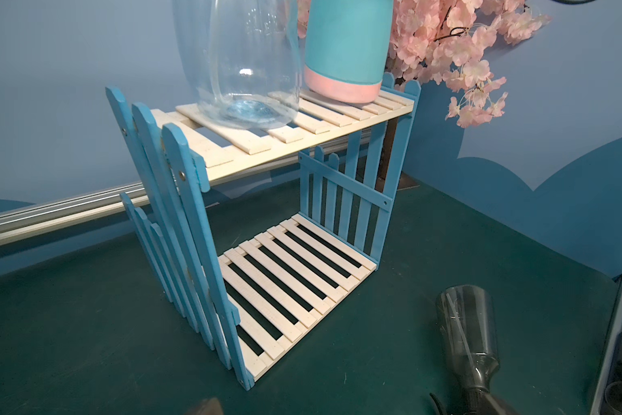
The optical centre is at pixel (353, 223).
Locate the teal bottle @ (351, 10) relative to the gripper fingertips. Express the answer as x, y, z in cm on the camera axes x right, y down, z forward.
(0.0, -23.0, 13.0)
